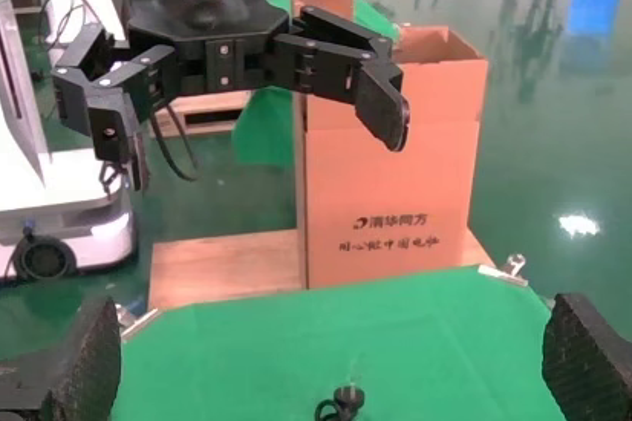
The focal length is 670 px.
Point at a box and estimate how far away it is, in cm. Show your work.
Pixel: (381, 198)
Edge pixels: (297, 160), (475, 153)
Size in the image = sqrt((475 - 297)**2 + (160 - 153)**2) = 178 px
True size ~ 37.4 cm
Distance = focal length * true size / size in the image = 670 * 37.4 / 178 = 140.8 cm
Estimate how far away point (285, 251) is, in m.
1.980
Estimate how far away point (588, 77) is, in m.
2.814
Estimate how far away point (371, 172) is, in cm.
143.1
